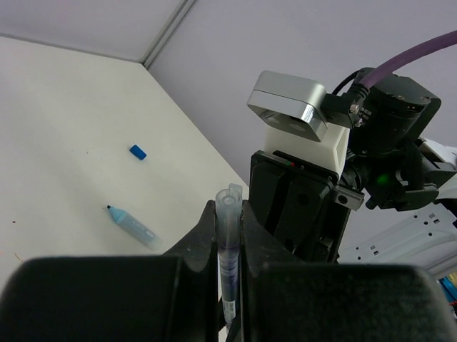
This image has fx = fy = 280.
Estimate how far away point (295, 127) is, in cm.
16.9
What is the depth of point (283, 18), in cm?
74.6
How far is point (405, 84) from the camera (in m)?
0.21
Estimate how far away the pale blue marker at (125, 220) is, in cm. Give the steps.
Real size ≈ 10.1 cm
Opposite edges: (107, 207), (159, 246)
Apparent size = sqrt((159 - 107)^2 + (246 - 207)^2) = 65 px
Distance from the camera = focal length * real size / apparent size = 280 * 10.1 / 65 = 43.5 cm
